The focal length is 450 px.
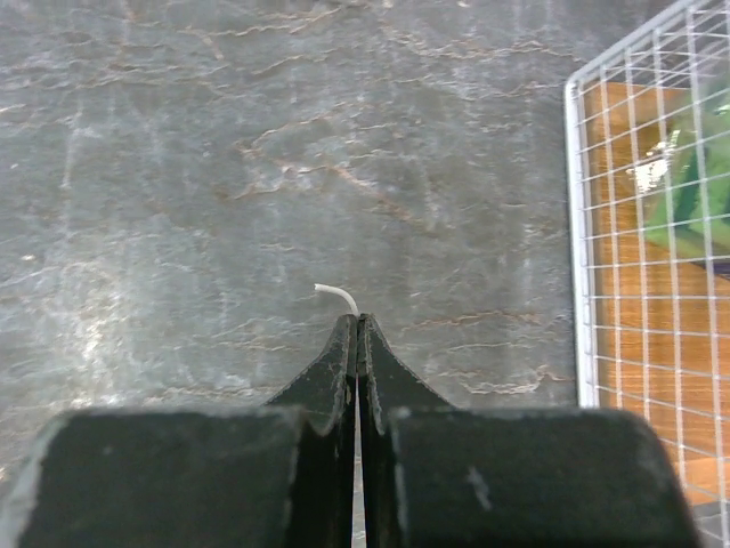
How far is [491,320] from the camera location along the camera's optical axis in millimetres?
192

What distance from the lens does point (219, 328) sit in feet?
0.54

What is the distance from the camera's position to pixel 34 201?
6.02 inches

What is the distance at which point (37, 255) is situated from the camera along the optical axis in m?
0.15

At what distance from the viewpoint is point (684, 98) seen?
155 millimetres

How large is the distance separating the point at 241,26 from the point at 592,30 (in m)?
0.16

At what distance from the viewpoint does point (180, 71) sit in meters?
0.17

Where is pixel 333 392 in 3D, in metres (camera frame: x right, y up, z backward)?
(-0.006, -0.023, -0.087)

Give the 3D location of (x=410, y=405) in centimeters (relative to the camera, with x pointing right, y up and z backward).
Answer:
(0.8, -2.3, -7.9)

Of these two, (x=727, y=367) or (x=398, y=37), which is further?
(x=398, y=37)

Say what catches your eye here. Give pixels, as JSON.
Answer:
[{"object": "white cable", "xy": [340, 291]}]

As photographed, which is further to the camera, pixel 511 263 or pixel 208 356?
pixel 511 263

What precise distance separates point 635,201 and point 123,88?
199 millimetres

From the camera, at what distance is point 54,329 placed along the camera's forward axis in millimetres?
153

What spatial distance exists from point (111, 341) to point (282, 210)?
0.08 m

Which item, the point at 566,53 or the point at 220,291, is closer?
the point at 220,291

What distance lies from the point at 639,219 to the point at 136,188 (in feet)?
0.62

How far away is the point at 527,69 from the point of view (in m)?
0.20
